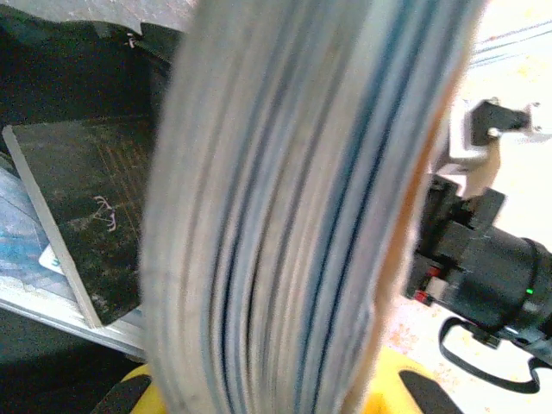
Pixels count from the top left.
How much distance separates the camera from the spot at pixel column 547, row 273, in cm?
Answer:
Approximately 17.0 centimeters
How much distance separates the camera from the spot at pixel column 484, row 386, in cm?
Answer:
Approximately 58.4 centimeters
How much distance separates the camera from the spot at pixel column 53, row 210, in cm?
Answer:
Approximately 22.6 centimeters
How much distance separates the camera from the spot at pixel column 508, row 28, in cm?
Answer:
Approximately 61.2 centimeters
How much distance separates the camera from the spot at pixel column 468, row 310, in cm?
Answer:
Approximately 18.0 centimeters
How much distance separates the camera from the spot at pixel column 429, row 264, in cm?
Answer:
Approximately 16.9 centimeters
